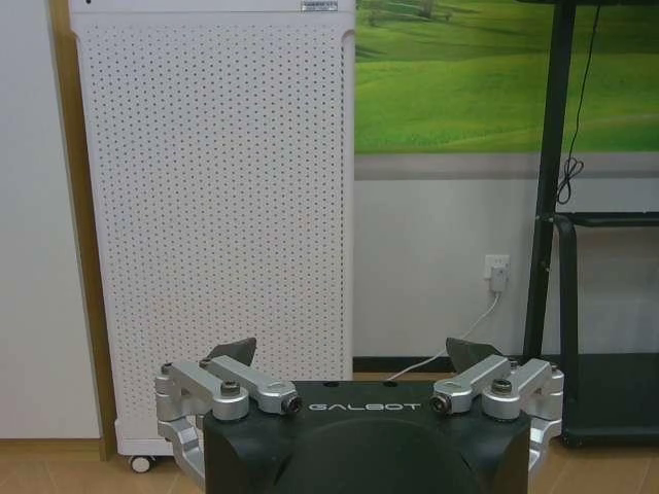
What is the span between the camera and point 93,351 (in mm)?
940

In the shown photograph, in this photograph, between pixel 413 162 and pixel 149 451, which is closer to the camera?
pixel 149 451

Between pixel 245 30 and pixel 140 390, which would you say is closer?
pixel 245 30

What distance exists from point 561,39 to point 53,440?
1.70m

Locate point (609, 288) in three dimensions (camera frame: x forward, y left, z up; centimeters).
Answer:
(138.9, -96.5, -12.2)

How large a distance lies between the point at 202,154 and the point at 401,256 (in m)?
0.78

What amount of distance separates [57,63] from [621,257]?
5.558 feet

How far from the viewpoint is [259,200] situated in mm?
836

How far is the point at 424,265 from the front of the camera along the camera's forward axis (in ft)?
4.54

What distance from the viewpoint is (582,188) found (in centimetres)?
132.7

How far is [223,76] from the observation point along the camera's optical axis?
0.79 metres

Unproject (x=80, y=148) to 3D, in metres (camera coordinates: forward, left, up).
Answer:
(0.886, 0.551, 0.231)

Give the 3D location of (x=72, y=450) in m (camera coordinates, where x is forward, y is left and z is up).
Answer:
(1.013, 0.651, -0.497)

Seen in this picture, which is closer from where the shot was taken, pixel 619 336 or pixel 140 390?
pixel 140 390

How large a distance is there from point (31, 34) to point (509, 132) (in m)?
1.27

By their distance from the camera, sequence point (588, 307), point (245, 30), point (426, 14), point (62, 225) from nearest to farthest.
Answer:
point (245, 30), point (62, 225), point (426, 14), point (588, 307)

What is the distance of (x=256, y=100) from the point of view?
799 mm

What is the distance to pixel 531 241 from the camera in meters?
1.36

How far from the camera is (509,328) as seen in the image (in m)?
1.43

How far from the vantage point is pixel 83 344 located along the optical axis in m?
0.93

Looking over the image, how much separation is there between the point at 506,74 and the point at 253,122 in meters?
0.89

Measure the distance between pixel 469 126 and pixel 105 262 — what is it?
1.11 meters

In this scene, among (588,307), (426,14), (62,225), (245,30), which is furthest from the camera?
(588,307)
